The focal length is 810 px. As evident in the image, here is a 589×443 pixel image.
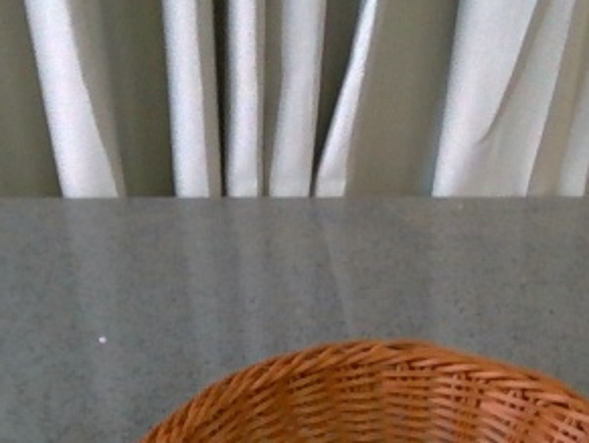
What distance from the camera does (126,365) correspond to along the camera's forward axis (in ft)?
1.608

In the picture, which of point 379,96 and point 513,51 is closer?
point 513,51

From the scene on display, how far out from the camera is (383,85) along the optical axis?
648 millimetres

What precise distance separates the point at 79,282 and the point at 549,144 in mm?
384

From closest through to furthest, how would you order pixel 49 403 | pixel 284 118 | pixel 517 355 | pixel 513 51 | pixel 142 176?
pixel 49 403 < pixel 517 355 < pixel 513 51 < pixel 284 118 < pixel 142 176

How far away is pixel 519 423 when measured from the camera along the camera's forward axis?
14.50 inches

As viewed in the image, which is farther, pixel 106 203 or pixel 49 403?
pixel 106 203

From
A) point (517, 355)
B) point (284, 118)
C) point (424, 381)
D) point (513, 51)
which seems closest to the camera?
point (424, 381)

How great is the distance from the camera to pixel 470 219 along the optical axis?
2.158 ft

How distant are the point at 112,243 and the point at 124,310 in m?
0.096

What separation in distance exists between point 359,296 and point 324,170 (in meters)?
0.148

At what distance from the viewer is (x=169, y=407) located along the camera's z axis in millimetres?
456

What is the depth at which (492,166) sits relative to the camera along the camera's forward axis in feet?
2.185

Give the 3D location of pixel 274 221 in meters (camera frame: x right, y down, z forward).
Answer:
(-0.017, 0.001, 0.654)

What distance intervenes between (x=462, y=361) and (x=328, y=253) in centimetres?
23.4

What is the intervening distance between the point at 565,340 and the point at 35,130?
0.468m

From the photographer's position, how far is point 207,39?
0.628 m

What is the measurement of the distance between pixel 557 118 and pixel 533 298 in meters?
0.167

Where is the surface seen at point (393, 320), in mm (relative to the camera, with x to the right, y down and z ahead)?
(65, 66, 532)

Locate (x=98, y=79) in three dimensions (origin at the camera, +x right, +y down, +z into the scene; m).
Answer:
(-0.156, -0.112, 0.648)

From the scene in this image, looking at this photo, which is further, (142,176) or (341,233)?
(142,176)

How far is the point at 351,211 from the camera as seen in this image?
2.206 feet

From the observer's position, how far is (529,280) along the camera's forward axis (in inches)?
22.67
